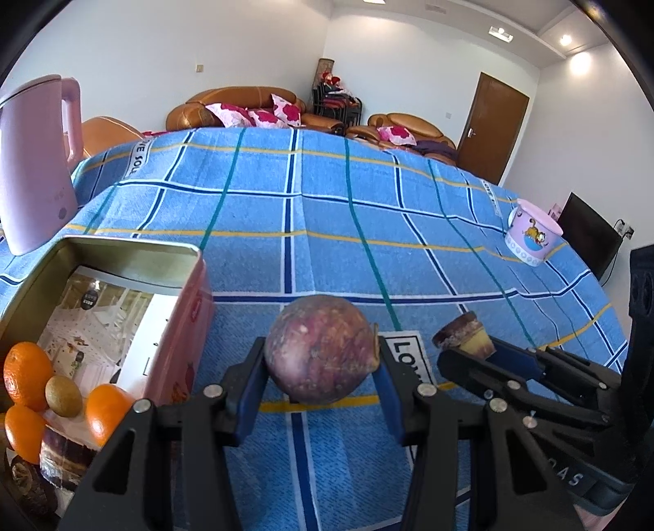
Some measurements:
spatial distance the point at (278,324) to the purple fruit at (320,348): 2.1 centimetres
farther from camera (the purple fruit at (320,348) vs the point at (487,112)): the point at (487,112)
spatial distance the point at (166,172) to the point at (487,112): 441.4 centimetres
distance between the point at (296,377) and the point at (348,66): 462.0 centimetres
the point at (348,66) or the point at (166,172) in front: the point at (166,172)
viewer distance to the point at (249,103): 214.5 centimetres
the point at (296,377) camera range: 8.9 centimetres
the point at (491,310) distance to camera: 20.5 centimetres
